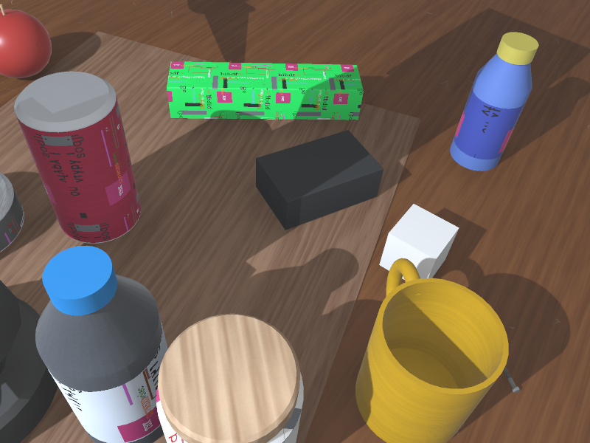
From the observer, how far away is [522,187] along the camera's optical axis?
51.5 cm

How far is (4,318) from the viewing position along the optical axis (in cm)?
27.7

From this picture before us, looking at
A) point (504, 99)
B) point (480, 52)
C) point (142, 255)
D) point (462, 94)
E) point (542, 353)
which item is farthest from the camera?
point (480, 52)

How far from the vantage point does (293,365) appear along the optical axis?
27.2 cm

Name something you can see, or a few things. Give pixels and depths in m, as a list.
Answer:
- mug [434, 351]: 0.380 m
- jar [230, 384]: 0.264 m
- box [317, 178]: 0.452 m

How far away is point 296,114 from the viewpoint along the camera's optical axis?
21.88 inches

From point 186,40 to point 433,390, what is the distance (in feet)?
1.72

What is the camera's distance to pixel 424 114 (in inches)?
22.96

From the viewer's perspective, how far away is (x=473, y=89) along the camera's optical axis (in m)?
0.48

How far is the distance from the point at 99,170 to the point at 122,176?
2.5 cm

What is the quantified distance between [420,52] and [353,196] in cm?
28.9

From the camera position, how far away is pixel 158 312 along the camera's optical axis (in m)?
0.28

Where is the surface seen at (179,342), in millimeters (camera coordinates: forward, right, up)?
(277, -59, -62)

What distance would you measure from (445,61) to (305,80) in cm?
21.3

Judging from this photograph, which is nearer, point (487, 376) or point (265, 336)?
point (265, 336)

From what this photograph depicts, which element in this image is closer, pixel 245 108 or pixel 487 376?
pixel 487 376

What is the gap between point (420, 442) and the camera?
33.3cm

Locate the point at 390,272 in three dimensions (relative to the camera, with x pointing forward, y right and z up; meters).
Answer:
(0.374, 0.066, -0.035)
